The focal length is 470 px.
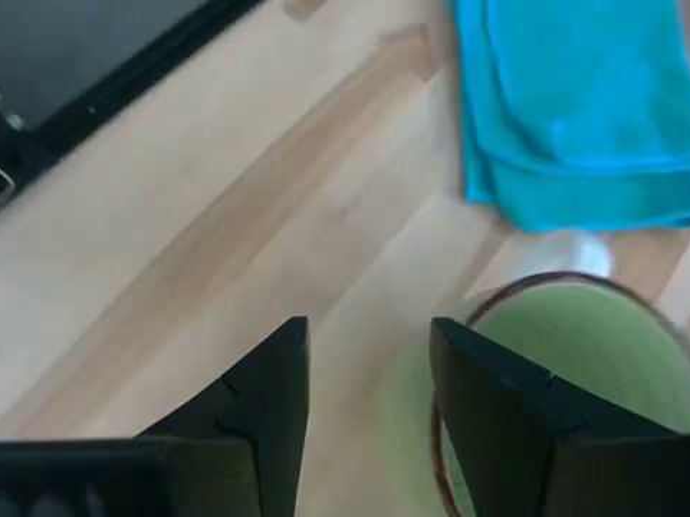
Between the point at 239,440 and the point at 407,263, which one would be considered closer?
the point at 239,440

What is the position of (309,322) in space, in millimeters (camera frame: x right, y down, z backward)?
(-17, 30, -223)

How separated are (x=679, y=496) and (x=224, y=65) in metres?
0.257

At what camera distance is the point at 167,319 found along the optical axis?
211 mm

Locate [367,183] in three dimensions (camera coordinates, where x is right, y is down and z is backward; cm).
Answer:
(1.2, -4.0, -24.6)

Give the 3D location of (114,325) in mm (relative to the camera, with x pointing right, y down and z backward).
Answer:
(-103, 30, -206)

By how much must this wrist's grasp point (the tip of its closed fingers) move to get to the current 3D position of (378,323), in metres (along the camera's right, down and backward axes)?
(0.008, 0.013, -0.120)

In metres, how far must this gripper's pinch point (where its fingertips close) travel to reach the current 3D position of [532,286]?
0.052

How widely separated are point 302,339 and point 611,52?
0.291 meters

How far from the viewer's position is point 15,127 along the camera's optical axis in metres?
0.189

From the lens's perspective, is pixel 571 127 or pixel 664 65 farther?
pixel 664 65

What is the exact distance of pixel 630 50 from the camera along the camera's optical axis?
0.285m

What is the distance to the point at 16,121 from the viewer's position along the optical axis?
0.626 feet

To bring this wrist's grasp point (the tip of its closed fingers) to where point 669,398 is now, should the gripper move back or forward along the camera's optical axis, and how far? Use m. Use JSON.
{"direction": "forward", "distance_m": 0.029}

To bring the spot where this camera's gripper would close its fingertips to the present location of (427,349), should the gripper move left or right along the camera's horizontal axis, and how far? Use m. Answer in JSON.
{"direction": "right", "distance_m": 0.032}

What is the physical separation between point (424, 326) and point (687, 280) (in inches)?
6.47

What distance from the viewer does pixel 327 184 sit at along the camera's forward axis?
0.242 meters

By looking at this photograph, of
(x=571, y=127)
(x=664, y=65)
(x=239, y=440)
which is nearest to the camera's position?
(x=239, y=440)

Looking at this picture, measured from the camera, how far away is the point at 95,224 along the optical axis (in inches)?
8.44

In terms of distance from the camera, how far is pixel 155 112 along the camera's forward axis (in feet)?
0.764

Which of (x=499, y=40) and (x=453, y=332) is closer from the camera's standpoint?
(x=453, y=332)

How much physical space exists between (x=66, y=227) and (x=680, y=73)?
0.354 metres

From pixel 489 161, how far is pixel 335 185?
3.34 inches

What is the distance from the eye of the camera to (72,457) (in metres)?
0.034

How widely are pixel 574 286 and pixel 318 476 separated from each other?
0.137 metres

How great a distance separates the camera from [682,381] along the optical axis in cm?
13.7

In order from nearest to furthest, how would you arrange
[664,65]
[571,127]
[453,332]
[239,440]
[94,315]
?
[239,440], [453,332], [94,315], [571,127], [664,65]
